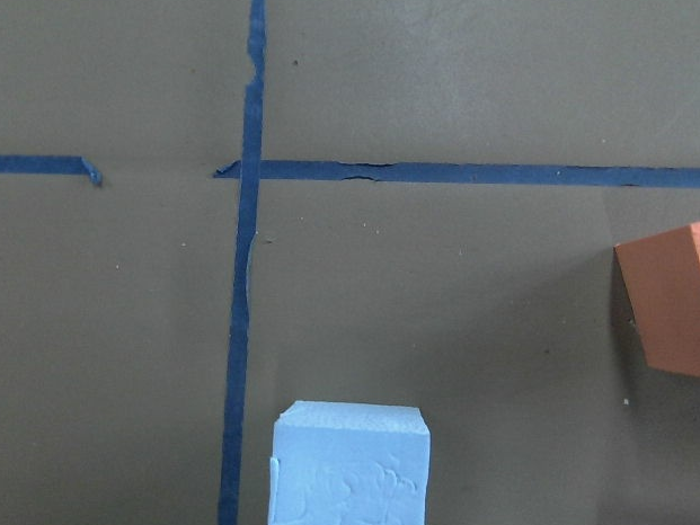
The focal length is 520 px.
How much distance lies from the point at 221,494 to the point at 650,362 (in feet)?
0.702

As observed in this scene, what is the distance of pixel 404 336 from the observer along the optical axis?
257 mm

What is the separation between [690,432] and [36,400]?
32.1 centimetres

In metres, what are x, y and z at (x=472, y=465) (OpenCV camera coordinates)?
(0.059, 0.097, 0.249)

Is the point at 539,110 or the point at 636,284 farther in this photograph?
the point at 539,110

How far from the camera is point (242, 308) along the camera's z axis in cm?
26.3

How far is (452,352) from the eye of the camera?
25.5 centimetres

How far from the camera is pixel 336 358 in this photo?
0.258m

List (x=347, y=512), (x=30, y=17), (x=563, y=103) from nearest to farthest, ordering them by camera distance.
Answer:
(x=347, y=512)
(x=563, y=103)
(x=30, y=17)

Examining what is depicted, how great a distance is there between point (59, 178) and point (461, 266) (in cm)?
21.5

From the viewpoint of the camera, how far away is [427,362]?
0.255 metres

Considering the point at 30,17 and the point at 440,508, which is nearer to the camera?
the point at 440,508

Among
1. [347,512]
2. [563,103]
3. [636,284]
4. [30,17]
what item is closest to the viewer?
[347,512]

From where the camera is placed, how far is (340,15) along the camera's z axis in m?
0.274

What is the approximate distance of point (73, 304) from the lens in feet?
0.882

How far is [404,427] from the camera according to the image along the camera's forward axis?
20.1 centimetres

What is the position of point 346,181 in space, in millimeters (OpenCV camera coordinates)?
(-2, -41, 265)

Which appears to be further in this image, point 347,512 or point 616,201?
point 616,201

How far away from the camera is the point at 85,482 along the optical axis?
0.853 feet

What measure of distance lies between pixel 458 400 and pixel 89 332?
0.621 ft

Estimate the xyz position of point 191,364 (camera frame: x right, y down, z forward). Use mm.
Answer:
(-80, 51, 262)

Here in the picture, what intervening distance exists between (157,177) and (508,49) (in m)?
0.194

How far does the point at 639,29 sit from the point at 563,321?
6.06 inches
